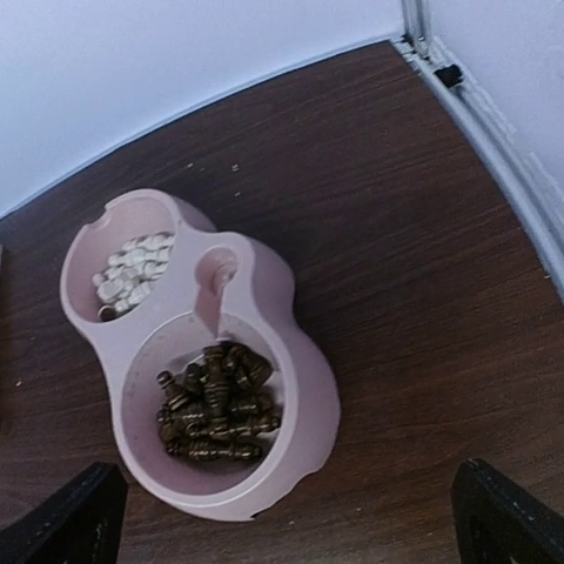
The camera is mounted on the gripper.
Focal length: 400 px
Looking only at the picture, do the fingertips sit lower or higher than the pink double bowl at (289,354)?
lower
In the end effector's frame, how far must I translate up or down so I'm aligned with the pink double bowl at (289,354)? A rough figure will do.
5 centimeters down
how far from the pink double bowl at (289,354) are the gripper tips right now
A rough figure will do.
14 centimeters
